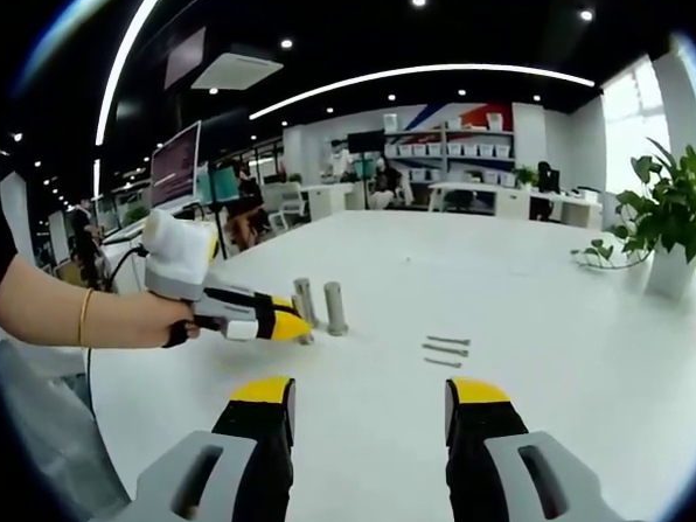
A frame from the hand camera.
[request] How far does the white table at (529,289) lie from the point of view of this shot (meters)?
[reply] 0.338 meters
[request] Which one's nearer, pixel (527,380) or pixel (228,88)?
[reply] Pixel (527,380)
[request] How far does pixel (493,326) sit from the white table at (529,289) (meters)?
[reply] 0.147 meters
[request] Any idea how far pixel (161,366) is from pixel (230,322) (meters)?
[reply] 0.166 meters
[request] What's nearer the camera in this picture, pixel (549,192) or pixel (230,322)?
[reply] Pixel (230,322)
